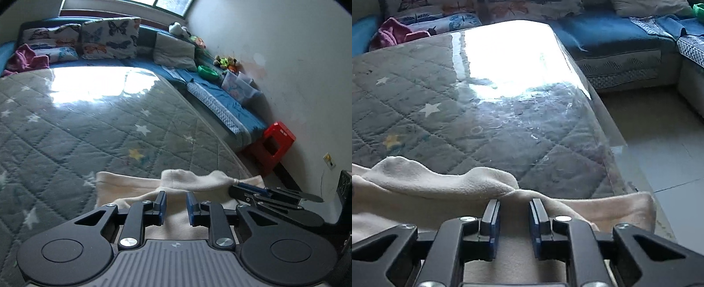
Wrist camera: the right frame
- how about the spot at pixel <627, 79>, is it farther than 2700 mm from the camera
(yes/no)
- No.
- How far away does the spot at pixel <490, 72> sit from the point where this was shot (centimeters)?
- It's 35.7 cm away.
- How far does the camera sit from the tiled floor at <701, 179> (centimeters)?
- Estimated at 101.4 cm.
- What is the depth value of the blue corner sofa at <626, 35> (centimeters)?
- The blue corner sofa at <626, 35> sits about 133.2 cm away.
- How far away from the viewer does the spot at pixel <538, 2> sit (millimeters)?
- I'd say 1593 mm.
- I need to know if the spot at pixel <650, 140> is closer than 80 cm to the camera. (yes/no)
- No.
